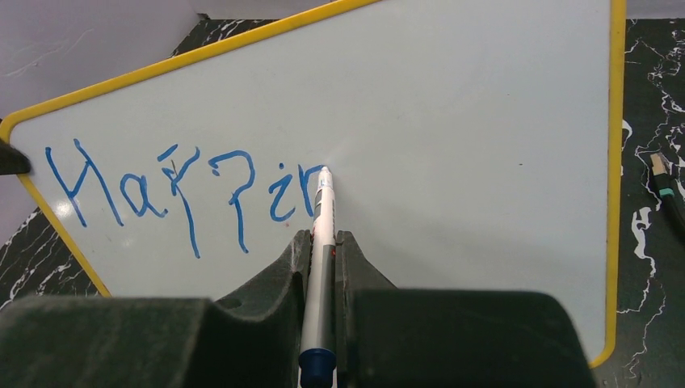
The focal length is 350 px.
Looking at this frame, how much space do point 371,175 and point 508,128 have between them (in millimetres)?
76

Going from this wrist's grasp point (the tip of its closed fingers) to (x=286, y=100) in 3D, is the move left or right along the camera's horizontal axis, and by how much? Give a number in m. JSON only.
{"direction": "left", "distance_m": 0.022}

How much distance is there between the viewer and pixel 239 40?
17.4cm

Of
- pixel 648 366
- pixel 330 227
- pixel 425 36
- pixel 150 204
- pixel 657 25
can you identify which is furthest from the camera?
pixel 657 25

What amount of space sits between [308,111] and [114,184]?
0.435 feet

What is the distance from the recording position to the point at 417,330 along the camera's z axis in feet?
0.106

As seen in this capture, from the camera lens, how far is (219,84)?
0.606 feet

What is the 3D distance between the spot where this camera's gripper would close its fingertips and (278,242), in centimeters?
8.2

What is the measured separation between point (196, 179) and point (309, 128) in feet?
0.254

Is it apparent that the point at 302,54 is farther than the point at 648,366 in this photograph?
No

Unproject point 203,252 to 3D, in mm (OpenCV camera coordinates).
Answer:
(-93, 36, 231)

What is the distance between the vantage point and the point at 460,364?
0.099 ft

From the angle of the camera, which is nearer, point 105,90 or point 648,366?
point 105,90

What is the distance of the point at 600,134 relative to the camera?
0.179 metres

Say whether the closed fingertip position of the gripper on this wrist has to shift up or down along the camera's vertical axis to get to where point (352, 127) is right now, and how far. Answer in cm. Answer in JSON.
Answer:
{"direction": "up", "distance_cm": 5.6}

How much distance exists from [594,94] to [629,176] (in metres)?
0.223

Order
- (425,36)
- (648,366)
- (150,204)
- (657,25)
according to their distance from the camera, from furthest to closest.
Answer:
1. (657,25)
2. (648,366)
3. (150,204)
4. (425,36)

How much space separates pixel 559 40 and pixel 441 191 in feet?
0.300

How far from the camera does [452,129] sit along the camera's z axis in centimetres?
18.4

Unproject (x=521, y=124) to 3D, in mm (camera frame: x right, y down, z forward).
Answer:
(93, -38, 180)

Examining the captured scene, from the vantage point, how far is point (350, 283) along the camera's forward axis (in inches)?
3.45

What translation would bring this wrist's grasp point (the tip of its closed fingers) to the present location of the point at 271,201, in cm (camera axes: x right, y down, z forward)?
(-3.5, -1.5, 6.2)

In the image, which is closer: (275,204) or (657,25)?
(275,204)

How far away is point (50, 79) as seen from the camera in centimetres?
59.9

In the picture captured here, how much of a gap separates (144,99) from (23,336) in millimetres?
191

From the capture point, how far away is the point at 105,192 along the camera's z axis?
0.219m

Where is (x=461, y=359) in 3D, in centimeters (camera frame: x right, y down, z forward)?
(1.0, 1.4, 3.1)
